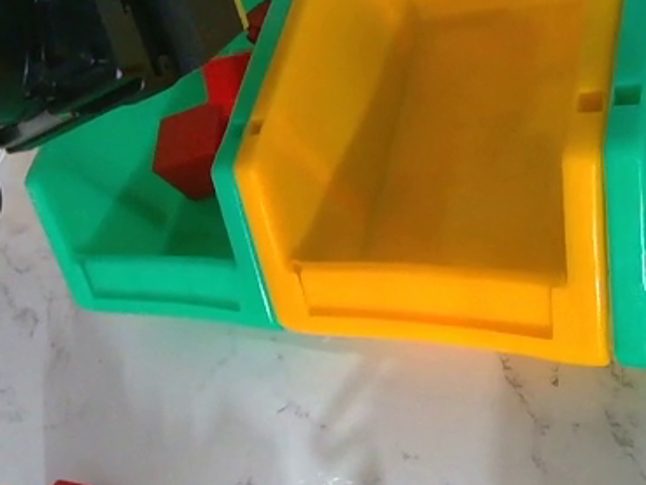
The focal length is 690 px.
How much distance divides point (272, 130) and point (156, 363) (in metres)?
0.145

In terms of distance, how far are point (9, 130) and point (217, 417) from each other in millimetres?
144

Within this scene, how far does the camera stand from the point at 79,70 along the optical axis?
202 mm

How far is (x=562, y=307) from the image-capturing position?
197 millimetres

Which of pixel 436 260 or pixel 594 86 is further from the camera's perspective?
pixel 436 260

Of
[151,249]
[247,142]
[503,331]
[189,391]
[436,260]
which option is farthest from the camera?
[151,249]

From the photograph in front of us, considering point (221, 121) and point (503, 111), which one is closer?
point (503, 111)

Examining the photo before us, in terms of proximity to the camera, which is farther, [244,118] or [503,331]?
[244,118]

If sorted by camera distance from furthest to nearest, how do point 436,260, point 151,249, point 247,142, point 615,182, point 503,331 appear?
point 151,249 > point 436,260 > point 247,142 > point 503,331 > point 615,182

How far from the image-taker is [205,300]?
28.2 centimetres

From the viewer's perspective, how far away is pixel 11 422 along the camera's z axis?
1.198ft

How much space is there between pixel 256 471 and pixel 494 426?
0.100 m

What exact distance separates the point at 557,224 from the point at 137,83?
15.4 centimetres

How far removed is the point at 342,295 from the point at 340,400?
0.054 meters

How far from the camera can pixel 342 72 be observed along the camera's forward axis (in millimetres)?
275

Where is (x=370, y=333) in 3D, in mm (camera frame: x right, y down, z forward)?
(17, 32, 242)

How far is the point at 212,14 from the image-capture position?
229mm

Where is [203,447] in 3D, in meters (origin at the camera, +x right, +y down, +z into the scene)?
(-0.051, 0.088, 0.295)

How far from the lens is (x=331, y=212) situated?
0.888ft

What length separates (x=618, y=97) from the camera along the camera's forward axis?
175mm

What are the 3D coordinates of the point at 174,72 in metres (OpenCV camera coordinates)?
(-0.047, -0.054, 0.223)

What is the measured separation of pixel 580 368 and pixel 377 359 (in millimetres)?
78

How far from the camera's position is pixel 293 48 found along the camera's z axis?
9.91 inches
